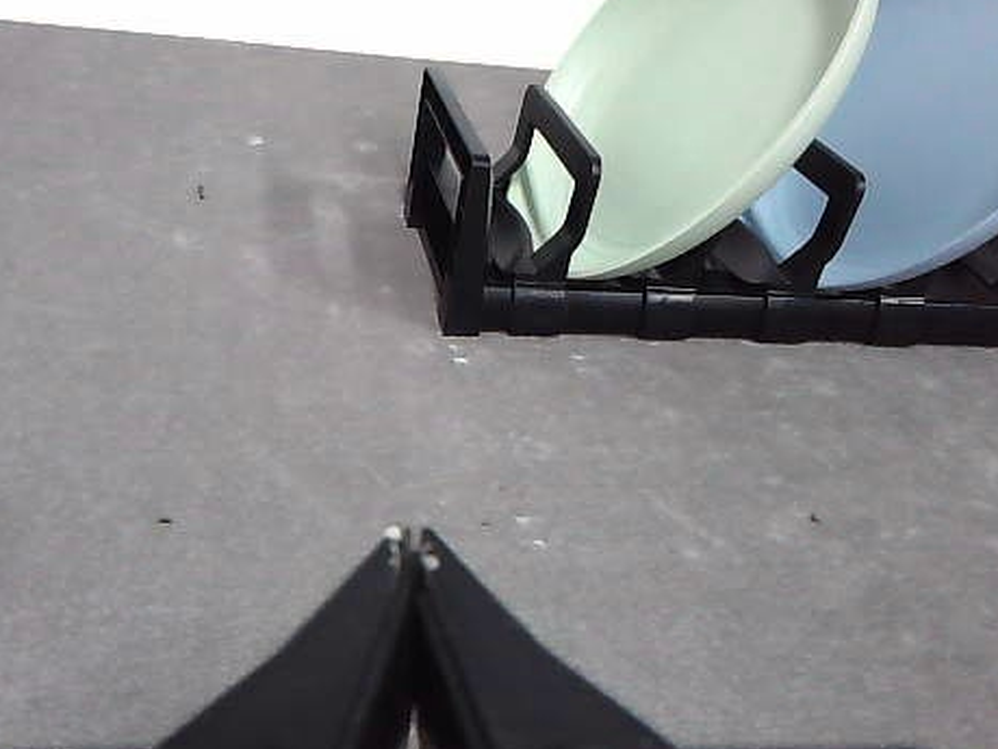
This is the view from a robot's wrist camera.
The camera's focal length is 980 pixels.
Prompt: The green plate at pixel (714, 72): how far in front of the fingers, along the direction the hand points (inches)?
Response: ~14.1 inches

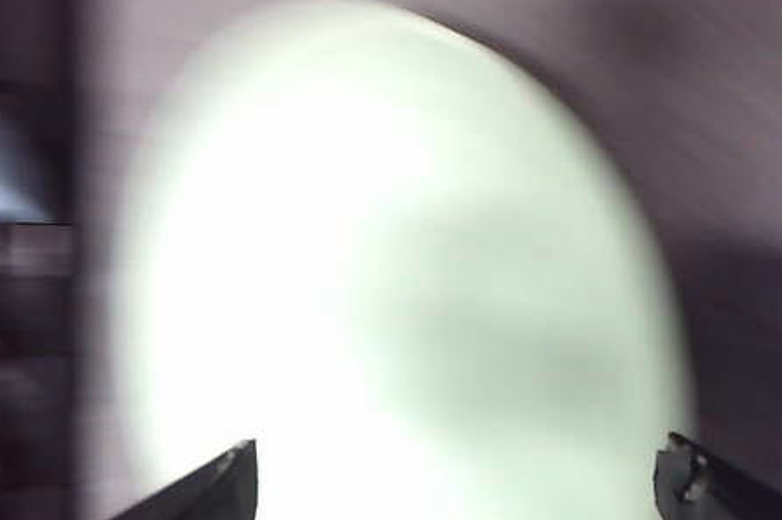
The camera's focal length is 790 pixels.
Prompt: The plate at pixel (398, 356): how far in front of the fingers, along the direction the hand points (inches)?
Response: ~3.9 inches

